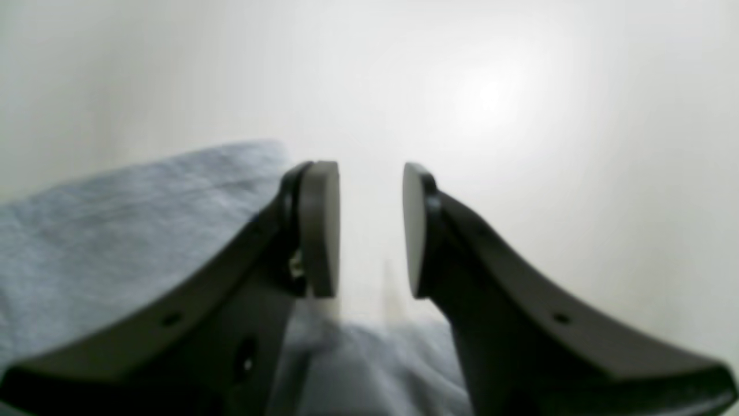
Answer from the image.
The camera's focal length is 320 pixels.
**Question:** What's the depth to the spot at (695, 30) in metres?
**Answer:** Roughly 0.192 m from the viewpoint.

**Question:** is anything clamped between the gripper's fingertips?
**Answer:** no, nothing between the tips

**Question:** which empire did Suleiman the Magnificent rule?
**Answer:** the Ottoman Empire

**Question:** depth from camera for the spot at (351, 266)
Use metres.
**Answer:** Its depth is about 0.156 m.

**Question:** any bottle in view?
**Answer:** no

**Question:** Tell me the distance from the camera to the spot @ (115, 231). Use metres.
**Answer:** It's about 0.145 m away.

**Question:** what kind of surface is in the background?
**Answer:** a plain, pale, smooth surface

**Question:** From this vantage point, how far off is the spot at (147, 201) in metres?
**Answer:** Looks like 0.148 m.

